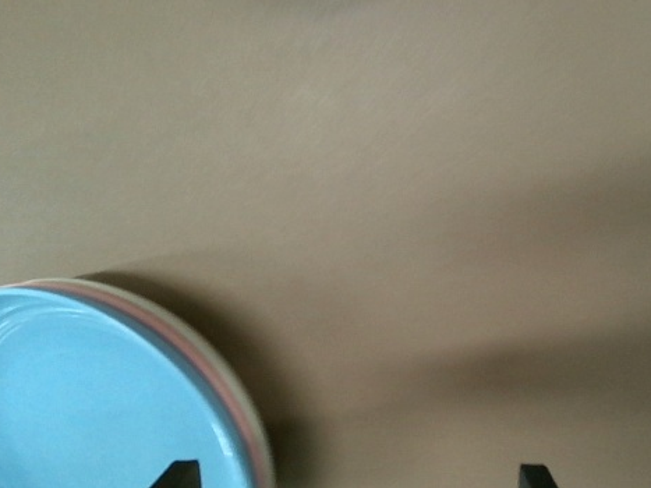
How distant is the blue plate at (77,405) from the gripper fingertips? 19.6 centimetres
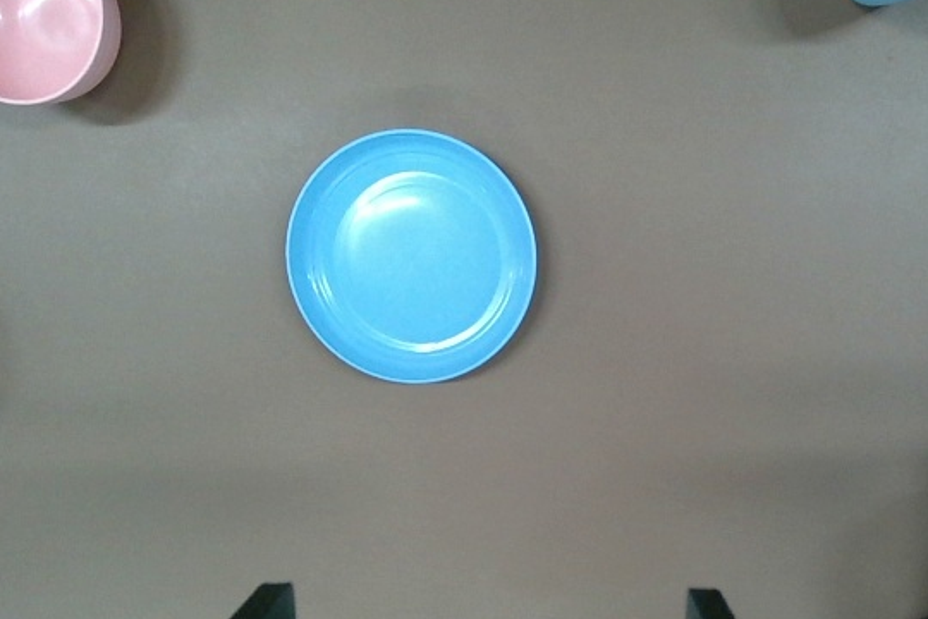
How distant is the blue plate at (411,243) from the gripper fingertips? 42.2 centimetres
